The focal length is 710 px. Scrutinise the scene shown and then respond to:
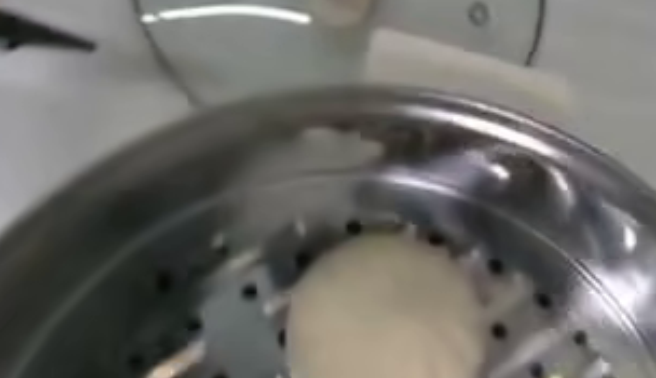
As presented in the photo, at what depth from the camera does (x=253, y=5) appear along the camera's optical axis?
19.89 inches

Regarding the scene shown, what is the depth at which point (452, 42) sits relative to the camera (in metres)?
0.505

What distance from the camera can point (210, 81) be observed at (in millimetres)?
486

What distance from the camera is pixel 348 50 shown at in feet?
1.642

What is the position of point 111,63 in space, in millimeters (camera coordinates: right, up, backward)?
(-139, 80, -485)

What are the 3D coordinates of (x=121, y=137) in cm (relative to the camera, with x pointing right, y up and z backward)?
(-13.0, 3.2, -47.1)

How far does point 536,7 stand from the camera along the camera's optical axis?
0.521 meters

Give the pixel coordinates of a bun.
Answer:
[383,331]

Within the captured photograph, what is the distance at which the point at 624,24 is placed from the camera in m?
0.530

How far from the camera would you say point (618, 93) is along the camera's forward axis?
51.3 cm

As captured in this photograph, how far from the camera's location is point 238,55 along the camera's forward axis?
493mm
